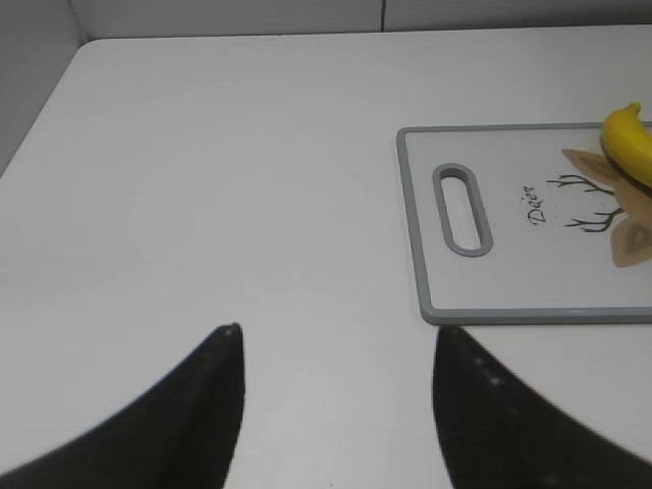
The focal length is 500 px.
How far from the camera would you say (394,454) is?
0.324 metres

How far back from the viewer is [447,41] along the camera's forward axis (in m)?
0.640

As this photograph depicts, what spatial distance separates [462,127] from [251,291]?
279mm

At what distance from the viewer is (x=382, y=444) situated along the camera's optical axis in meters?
0.328

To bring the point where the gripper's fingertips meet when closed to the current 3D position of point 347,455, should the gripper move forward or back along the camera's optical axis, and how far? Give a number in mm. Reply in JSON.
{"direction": "forward", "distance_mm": 204}

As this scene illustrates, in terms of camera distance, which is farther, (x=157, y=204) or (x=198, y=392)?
(x=157, y=204)

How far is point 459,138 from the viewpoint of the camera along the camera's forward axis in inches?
20.07

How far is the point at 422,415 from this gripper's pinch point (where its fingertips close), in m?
0.246

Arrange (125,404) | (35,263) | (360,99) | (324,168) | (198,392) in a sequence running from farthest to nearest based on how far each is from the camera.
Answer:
(360,99), (324,168), (35,263), (125,404), (198,392)

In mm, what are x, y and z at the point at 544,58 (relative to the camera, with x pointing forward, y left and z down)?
(606, -259, -206)

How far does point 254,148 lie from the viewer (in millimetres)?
520

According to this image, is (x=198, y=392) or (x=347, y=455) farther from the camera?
(x=347, y=455)

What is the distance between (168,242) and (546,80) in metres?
0.452

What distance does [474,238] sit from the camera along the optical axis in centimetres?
43.2

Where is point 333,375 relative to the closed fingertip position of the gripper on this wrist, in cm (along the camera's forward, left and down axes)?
(23.9, -0.1, 7.2)

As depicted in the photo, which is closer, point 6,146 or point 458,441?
point 458,441

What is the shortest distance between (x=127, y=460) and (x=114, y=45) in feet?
2.285

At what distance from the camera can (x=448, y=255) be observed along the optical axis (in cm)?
41.9

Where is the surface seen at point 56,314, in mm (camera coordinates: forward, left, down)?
(398, 215, 67)

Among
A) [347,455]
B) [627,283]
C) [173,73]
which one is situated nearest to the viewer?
[347,455]

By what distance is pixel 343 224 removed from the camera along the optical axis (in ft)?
1.475

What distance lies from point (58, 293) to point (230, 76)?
1.051ft

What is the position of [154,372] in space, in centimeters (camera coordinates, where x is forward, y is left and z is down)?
(36.5, 12.7, 10.4)

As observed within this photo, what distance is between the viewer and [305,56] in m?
0.627

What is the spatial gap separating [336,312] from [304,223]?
0.097 metres

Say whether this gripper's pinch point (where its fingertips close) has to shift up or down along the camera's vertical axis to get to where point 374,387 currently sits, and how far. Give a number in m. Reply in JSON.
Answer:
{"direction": "down", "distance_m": 0.079}

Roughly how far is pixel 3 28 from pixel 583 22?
0.682 m
